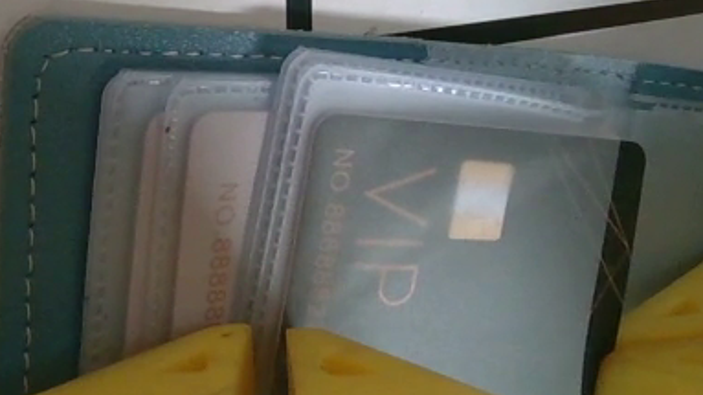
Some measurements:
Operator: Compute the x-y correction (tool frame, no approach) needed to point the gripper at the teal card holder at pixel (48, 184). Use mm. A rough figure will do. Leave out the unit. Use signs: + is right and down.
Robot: -24, -27
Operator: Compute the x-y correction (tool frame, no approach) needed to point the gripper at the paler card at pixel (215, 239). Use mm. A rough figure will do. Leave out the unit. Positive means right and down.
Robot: -6, -17
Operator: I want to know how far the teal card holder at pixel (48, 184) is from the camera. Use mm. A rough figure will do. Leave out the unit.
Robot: 81
